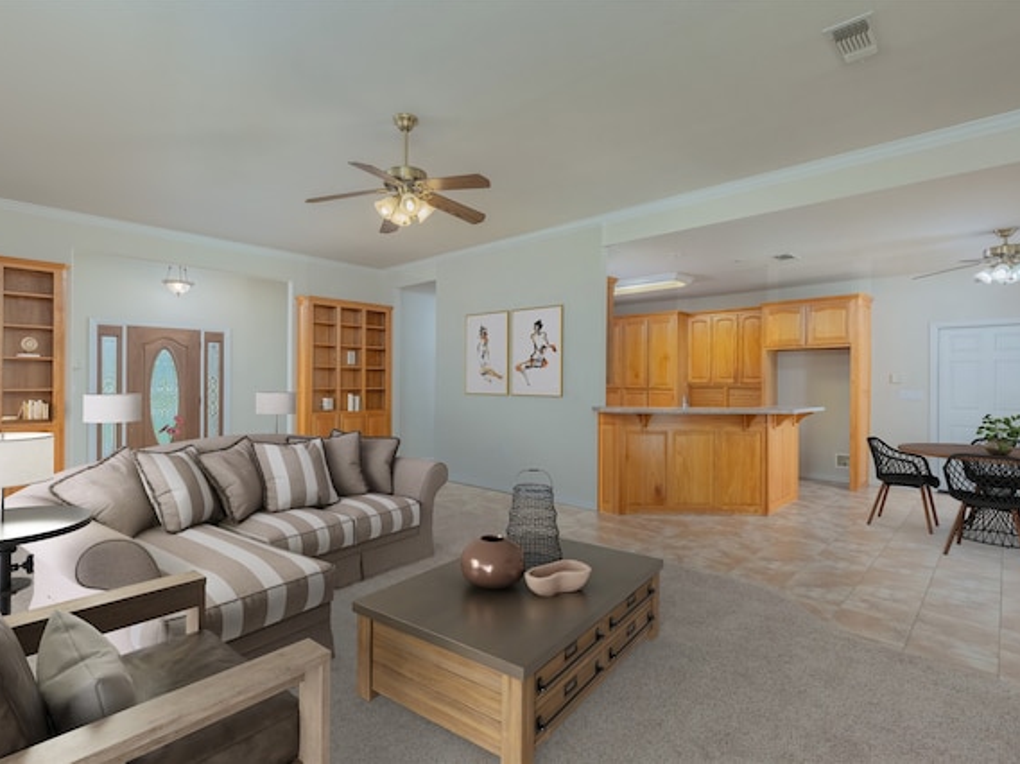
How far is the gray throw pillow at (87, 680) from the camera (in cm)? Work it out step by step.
Edge pixels: (58, 611), (97, 720)
Physical span ~ 25.2 cm
Span in the image = sqrt((97 - 58)**2 + (720 - 611)**2) = 116 px
Focal length ~ 560 px
Depth = focal length * physical span / span in the image = 560 * 25.2 / 116 = 121.7 cm
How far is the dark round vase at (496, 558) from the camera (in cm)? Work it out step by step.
Edge pixels: (460, 561), (523, 561)
Physical span ~ 25.5 cm
Span in the image = 523 - 460 = 63 px
Depth = focal length * physical span / span in the image = 560 * 25.5 / 63 = 226.7 cm
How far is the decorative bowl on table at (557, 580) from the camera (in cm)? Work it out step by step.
Edge pixels: (525, 583), (592, 570)
Physical span ~ 27.2 cm
Span in the image = sqrt((592 - 525)**2 + (583 - 570)**2) = 68 px
Depth = focal length * physical span / span in the image = 560 * 27.2 / 68 = 224.0 cm
